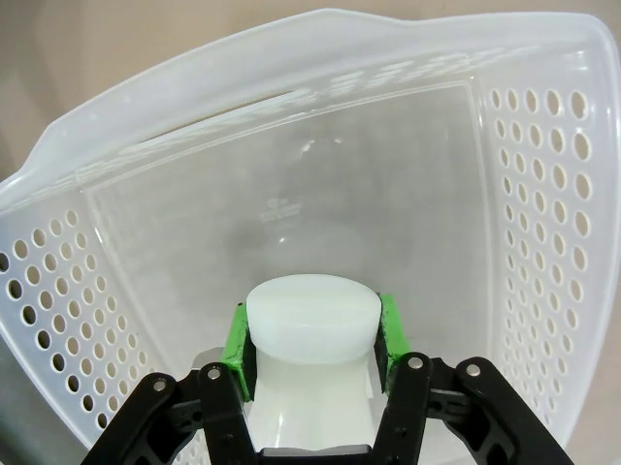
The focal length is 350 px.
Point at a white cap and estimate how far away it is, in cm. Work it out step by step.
Location: (307, 319)
Opposite edges: (248, 319), (378, 319)
Span in the image = 378 − 248 = 130 px
Real span ≈ 5.2 cm
Distance from the camera = focal length × real span ÷ span in the image = 350 × 5.2 ÷ 130 = 14.0 cm
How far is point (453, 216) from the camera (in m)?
0.151
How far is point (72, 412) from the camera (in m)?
0.111
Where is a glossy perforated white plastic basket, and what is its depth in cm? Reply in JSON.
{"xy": [430, 162], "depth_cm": 14.2}
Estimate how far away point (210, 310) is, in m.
0.173
